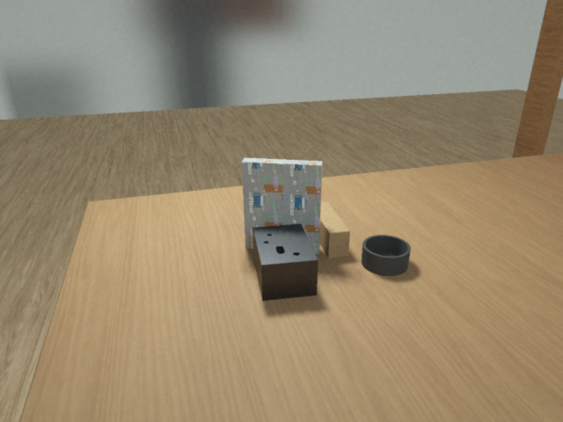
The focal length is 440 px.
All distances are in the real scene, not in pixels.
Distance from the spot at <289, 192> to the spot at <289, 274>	0.120 m
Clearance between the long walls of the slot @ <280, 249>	0.010 m
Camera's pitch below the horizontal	25 degrees
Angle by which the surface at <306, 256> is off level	1 degree
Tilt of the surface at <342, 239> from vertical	0 degrees
